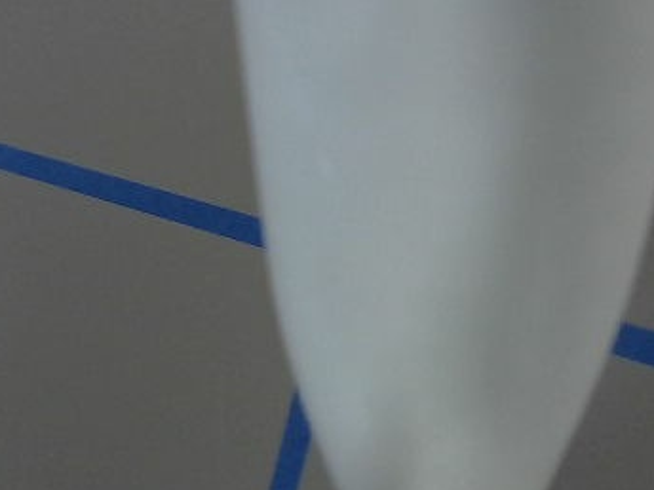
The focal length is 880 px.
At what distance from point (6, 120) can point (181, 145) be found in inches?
3.28

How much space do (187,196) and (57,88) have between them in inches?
2.89

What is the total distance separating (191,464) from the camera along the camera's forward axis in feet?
1.05

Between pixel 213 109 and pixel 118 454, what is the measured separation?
132 millimetres

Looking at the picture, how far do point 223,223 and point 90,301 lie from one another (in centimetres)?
6.4

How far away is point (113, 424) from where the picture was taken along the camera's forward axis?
1.092ft

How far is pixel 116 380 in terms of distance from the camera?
332 mm

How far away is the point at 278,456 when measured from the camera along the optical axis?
30.6cm

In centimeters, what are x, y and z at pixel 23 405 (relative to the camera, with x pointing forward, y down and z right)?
(35.0, 6.2, -11.7)

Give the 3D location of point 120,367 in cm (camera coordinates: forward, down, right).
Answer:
(33.1, 4.5, -7.6)

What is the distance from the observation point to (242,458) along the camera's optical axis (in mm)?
311

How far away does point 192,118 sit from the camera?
0.32 metres

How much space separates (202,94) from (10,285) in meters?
0.11

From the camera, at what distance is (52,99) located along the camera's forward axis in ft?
1.12

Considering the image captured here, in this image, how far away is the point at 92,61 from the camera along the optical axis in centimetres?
33.4

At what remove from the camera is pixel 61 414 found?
1.125ft

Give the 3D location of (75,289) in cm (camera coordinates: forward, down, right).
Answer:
(33.9, 1.7, -9.6)

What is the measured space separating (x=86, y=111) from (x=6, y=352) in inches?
3.95
